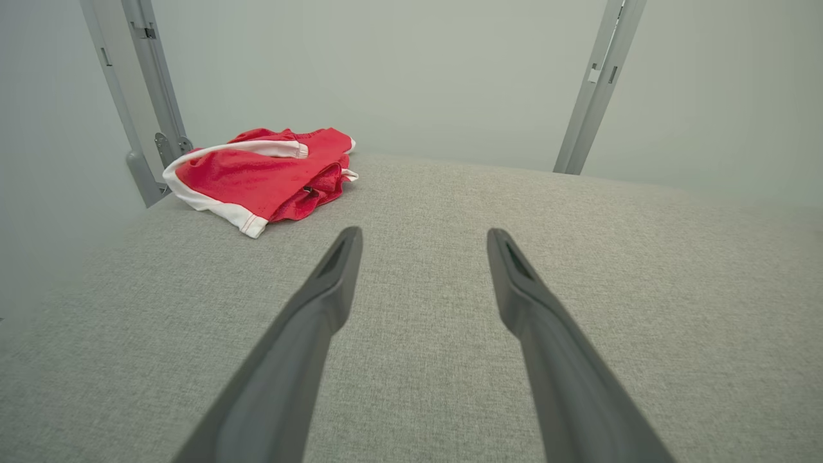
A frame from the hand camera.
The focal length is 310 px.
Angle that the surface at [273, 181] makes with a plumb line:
74°
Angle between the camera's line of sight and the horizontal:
39°
